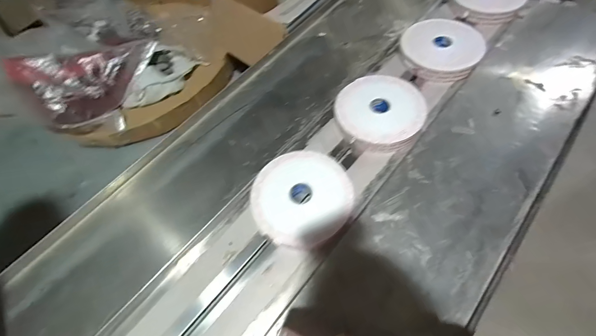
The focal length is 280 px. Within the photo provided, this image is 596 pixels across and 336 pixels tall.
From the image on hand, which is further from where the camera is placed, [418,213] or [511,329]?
[511,329]

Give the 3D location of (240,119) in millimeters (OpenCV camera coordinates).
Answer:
(-126, -106, 625)

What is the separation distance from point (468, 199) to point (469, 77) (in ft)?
0.985

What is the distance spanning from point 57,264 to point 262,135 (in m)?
0.423

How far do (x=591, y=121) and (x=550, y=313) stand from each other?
1.055 meters

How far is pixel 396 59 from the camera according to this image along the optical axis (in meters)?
0.705

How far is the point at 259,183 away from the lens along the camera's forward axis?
1.732 ft

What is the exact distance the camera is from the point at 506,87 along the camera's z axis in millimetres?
586

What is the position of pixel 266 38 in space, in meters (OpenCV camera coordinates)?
(-0.076, -0.312, 0.687)

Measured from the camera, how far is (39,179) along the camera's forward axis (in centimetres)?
90.7

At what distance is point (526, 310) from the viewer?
113.6 centimetres

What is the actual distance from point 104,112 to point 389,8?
0.953 meters

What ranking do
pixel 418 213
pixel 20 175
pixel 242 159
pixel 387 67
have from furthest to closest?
1. pixel 20 175
2. pixel 387 67
3. pixel 242 159
4. pixel 418 213

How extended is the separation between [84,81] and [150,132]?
240mm

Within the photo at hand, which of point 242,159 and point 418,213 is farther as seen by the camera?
point 242,159

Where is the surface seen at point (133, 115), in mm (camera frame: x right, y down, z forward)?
(-517, -164, 896)

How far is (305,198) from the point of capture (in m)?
0.518

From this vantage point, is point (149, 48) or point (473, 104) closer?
point (473, 104)

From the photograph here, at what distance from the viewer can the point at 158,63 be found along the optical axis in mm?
934

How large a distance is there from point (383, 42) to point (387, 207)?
0.438 m

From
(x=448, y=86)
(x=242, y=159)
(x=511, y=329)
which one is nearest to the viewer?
(x=242, y=159)

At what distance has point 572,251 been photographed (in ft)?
3.593

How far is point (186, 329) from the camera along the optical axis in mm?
469
